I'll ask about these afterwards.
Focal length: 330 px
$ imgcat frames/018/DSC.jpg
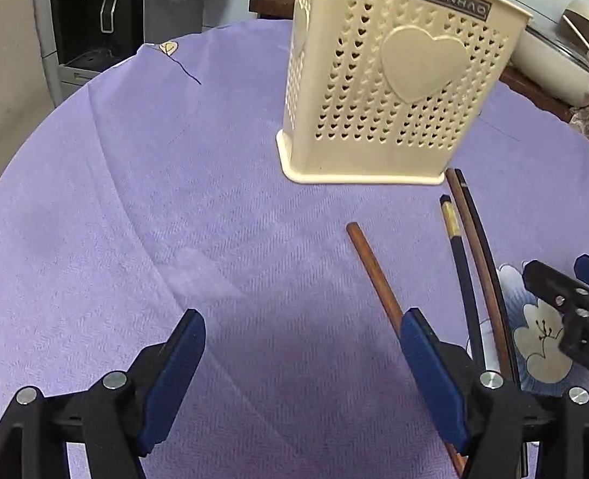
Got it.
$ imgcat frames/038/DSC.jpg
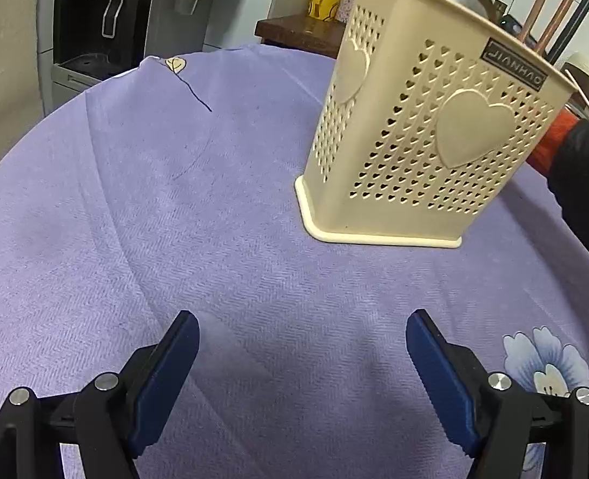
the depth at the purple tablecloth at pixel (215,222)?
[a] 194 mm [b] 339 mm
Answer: a
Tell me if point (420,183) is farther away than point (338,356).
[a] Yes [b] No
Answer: a
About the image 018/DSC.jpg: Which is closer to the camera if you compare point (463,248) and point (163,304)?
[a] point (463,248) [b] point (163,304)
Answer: b
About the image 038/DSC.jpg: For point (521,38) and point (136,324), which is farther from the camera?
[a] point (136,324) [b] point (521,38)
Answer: b
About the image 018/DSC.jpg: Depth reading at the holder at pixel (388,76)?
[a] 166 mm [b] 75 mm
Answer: a
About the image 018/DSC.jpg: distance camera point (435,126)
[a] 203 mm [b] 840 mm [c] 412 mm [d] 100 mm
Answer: a
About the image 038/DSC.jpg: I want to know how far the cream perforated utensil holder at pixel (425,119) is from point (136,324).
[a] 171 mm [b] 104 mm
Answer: a
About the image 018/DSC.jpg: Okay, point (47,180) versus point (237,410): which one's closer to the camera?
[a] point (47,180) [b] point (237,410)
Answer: b
